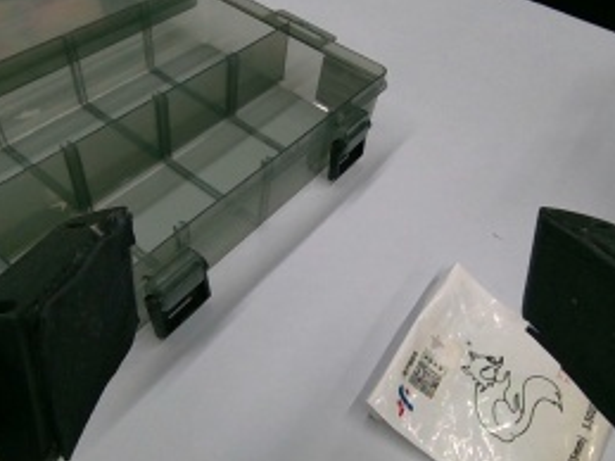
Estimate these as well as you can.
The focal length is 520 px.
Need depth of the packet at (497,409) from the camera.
About 7.7 inches
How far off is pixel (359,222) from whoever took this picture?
About 9.9 inches
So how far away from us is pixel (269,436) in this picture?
About 7.1 inches
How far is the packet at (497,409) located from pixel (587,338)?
About 4.9 inches
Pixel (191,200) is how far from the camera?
About 9.6 inches
